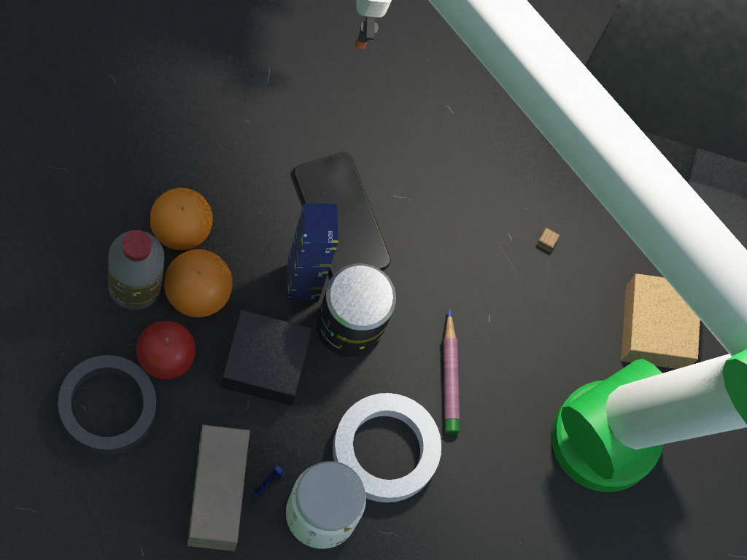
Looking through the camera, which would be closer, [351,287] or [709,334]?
[351,287]

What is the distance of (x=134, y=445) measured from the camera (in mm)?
2183

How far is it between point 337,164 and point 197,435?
1.142ft

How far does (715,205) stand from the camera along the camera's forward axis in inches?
92.44

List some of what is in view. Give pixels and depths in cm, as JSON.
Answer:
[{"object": "phone", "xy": [352, 209], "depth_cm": 229.2}]

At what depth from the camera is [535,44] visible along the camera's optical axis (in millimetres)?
1875

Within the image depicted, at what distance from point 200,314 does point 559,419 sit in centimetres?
40.2

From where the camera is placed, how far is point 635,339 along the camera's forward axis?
88.43 inches

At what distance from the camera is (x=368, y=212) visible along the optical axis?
229.4 cm

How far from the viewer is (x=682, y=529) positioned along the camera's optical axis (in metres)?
2.233

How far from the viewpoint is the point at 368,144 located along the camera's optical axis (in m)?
2.328

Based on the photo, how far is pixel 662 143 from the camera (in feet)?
7.793

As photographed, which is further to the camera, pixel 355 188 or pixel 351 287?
pixel 355 188

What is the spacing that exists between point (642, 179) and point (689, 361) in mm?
499

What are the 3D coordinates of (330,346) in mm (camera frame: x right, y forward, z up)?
(-47, 2230, -72)

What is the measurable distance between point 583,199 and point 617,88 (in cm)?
19.3

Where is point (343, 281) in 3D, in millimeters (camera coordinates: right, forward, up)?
(-31, 2157, -1)
